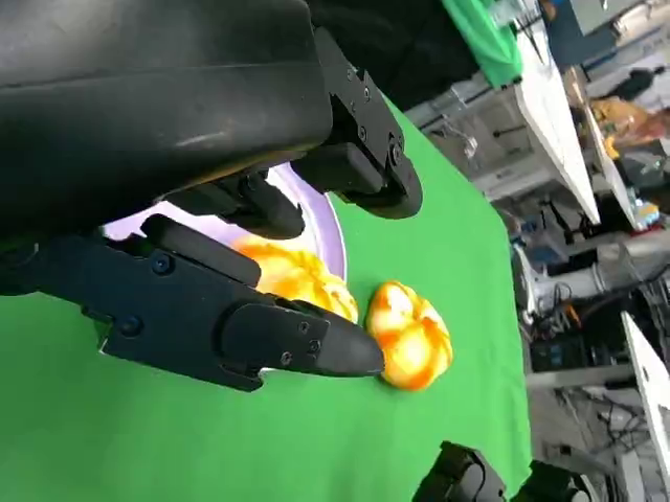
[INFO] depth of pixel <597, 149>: 2.261 metres
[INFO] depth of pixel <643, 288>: 2.415 metres
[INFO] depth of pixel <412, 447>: 0.390 metres
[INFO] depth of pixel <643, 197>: 2.606 metres
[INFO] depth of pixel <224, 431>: 0.264 metres
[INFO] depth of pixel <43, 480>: 0.193 metres
